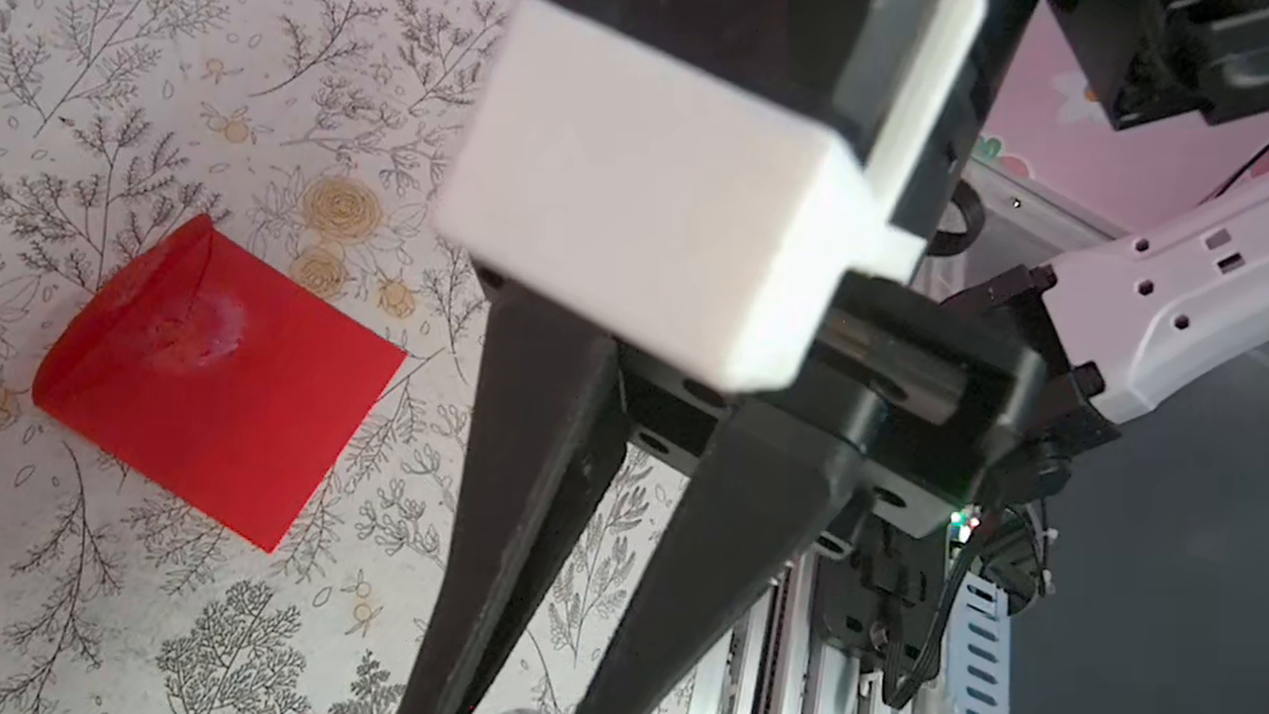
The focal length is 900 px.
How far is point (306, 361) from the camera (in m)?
0.41
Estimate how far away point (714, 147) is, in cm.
7.0
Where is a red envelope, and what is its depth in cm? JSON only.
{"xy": [205, 367], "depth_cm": 39.6}
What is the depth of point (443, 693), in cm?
14.5
